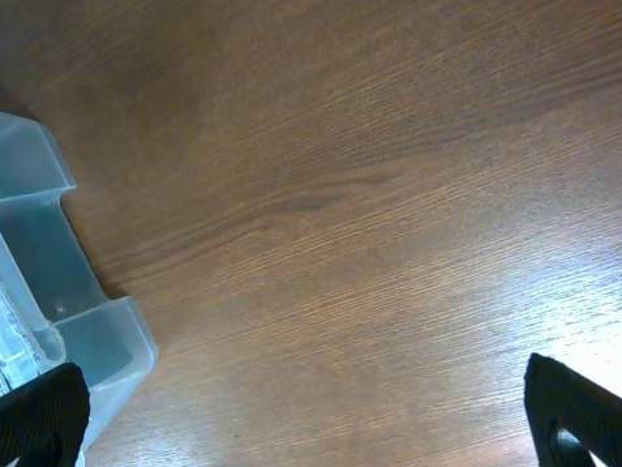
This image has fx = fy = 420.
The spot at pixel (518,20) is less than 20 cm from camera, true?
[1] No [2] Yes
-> 1
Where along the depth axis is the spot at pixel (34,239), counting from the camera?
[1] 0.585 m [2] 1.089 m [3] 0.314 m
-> 3
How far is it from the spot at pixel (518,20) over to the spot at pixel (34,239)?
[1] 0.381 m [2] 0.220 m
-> 1
